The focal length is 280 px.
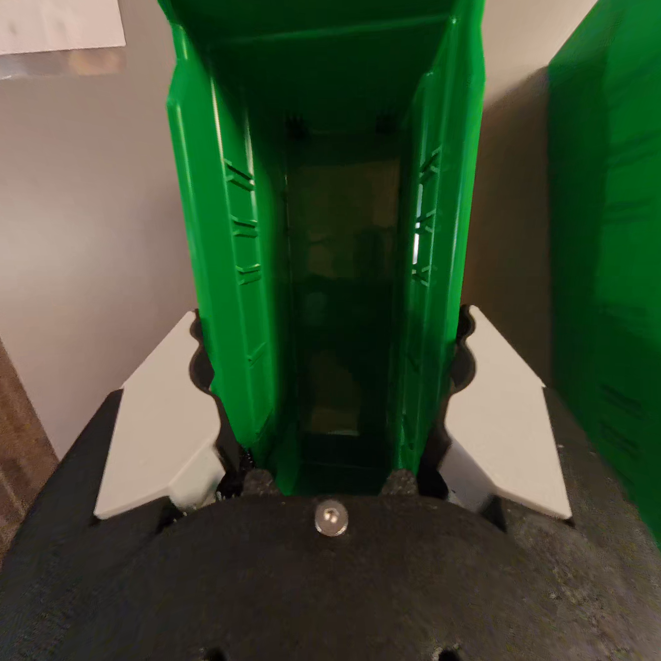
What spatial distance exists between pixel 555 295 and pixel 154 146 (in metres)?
0.29

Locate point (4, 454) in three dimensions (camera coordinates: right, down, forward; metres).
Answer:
(-1.879, 0.718, 1.601)

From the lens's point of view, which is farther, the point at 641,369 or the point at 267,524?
the point at 641,369

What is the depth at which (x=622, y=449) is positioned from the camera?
0.465 feet

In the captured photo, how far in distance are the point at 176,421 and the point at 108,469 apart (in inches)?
0.62

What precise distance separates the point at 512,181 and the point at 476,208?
25mm

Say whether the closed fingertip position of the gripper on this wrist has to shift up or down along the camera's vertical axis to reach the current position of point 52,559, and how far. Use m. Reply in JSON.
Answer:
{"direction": "down", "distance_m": 0.056}

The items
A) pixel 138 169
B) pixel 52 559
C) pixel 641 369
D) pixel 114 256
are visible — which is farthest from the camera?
pixel 114 256

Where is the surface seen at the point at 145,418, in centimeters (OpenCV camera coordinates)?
(-4.9, 2.3, 7.3)

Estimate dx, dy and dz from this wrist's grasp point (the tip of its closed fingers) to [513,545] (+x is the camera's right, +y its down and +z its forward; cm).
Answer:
(3.1, 5.2, -10.5)

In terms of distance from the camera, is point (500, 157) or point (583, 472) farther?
point (500, 157)

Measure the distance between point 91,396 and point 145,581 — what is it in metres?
0.30

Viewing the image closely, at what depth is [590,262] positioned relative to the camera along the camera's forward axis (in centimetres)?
14.6

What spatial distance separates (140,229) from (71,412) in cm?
20.5

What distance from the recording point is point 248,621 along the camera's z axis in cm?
4.0

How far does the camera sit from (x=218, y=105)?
117 millimetres

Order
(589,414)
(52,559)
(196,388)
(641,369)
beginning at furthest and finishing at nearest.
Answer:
(589,414) → (641,369) → (196,388) → (52,559)

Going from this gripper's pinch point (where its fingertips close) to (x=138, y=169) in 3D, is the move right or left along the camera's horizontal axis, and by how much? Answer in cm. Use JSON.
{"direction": "left", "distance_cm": 14.0}

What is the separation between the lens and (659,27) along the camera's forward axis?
94mm

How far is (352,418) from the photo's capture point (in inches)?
8.94

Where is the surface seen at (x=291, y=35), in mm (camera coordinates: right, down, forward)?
(-15, -114, 107)

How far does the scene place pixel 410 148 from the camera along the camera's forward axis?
0.15 meters

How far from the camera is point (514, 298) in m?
0.20

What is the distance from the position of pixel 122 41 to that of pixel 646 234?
0.31 m

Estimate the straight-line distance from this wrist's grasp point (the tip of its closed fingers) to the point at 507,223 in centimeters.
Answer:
13.2

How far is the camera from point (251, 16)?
100mm
